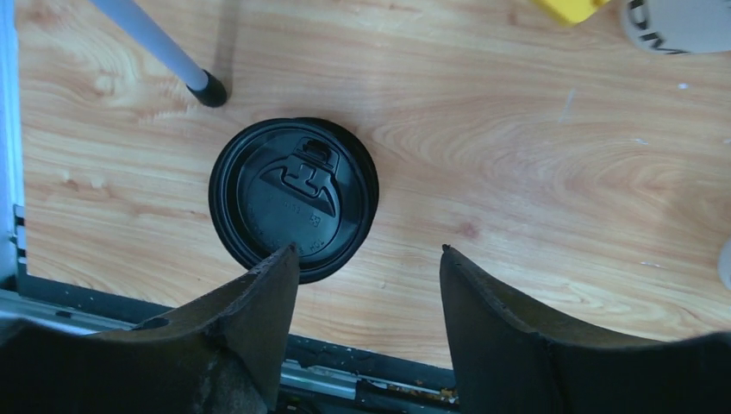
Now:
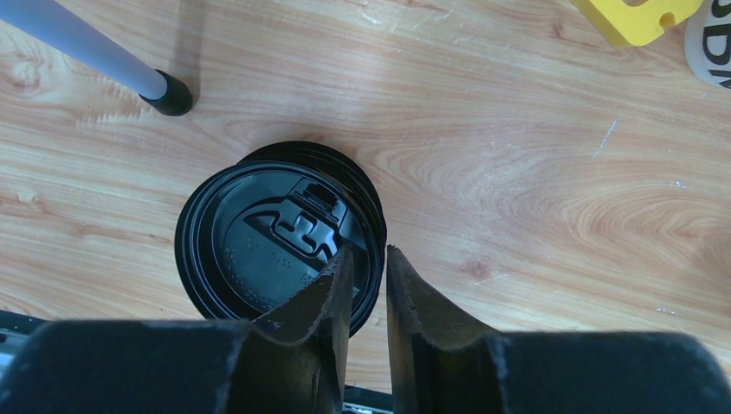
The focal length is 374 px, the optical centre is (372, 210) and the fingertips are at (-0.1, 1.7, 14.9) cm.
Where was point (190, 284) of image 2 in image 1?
[225, 238]
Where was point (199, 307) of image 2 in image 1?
[236, 257]
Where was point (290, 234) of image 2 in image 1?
[296, 180]
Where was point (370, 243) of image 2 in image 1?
[363, 184]
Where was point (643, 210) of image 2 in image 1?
[611, 167]
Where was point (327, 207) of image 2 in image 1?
[323, 156]
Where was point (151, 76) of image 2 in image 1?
[197, 70]
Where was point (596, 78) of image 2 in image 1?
[551, 54]
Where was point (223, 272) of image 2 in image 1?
[248, 226]
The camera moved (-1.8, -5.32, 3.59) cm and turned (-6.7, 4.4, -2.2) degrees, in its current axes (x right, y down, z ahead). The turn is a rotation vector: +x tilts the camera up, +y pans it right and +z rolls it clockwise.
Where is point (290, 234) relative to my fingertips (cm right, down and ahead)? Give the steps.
In image 1: (296, 180)
Lens distortion: small
With the camera's turn undone = (296, 180) rotated by (6.7, -4.4, 2.2) degrees = (266, 131)
Parallax in y = 131 − 234 = -103 px
Pixels from centre = 131 − 210 = -79 px
Depth = (focal length × move down − pixels from centre × move ahead) ÷ parallax = (374 × (-5.32) − (-79) × 3.59) ÷ (-103) = (-1989.68 − (-283.61)) ÷ (-103) = -1706.07 ÷ (-103) = 16.6 cm
Right of the camera = (x − centre x) × depth ÷ focal length = (290 − 372) × 16.6 ÷ 374 = -3.6 cm
Down from the camera = (y − centre y) × depth ÷ focal length = (234 − 210) × 16.6 ÷ 374 = 1.1 cm
From the fingertips = (right, down, depth) − fingertips = (-3.6, 1.1, 16.6) − (-0.1, 1.7, 14.9) = (-3.5, -0.6, 1.7) cm
Between the fingers? no
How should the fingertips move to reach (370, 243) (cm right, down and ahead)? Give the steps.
In image 1: (363, 184)
Lens distortion: small
With the camera's turn undone = (363, 184) rotated by (6.7, -4.4, 2.2) degrees = (336, 138)
Parallax in y = 138 − 243 = -105 px
Pixels from centre = 138 − 210 = -72 px
Depth = (focal length × move down − pixels from centre × move ahead) ÷ parallax = (374 × (-5.32) − (-72) × 3.59) ÷ (-105) = (-1989.68 − (-258.48)) ÷ (-105) = -1731.2 ÷ (-105) = 16.5 cm
Right of the camera = (x − centre x) × depth ÷ focal length = (370 − 372) × 16.5 ÷ 374 = -0.1 cm
Down from the camera = (y − centre y) × depth ÷ focal length = (243 − 210) × 16.5 ÷ 374 = 1.5 cm
From the fingertips = (right, down, depth) − fingertips = (-0.1, 1.5, 16.5) − (-0.1, 1.7, 14.9) = (0.0, -0.2, 1.6) cm
Between the fingers? maybe
